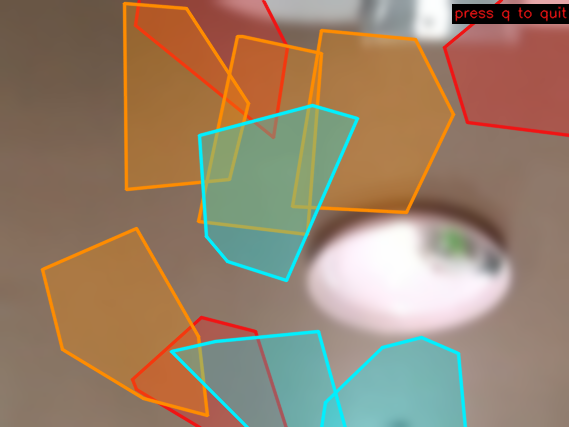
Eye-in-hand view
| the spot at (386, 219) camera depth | 673 mm. |
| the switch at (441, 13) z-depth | 313 mm. |
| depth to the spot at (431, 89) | 562 mm. |
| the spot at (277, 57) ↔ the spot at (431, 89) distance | 109 mm. |
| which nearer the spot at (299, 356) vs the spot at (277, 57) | The spot at (277, 57). |
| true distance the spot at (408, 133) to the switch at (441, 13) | 290 mm. |
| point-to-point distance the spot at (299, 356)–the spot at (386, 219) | 287 mm. |
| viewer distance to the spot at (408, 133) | 601 mm. |
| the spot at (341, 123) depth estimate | 596 mm. |
